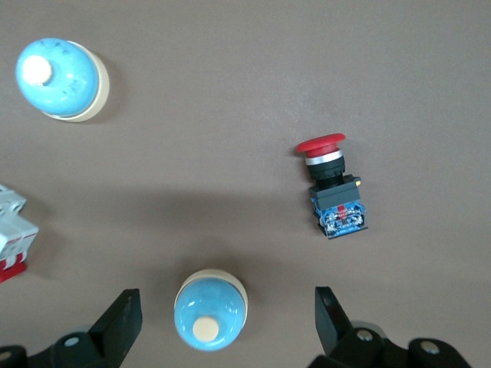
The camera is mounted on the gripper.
I can touch the red pushbutton located at (319, 146) with my fingertips by moving 2.5 inches right, 3.2 inches up and 2.4 inches forward.
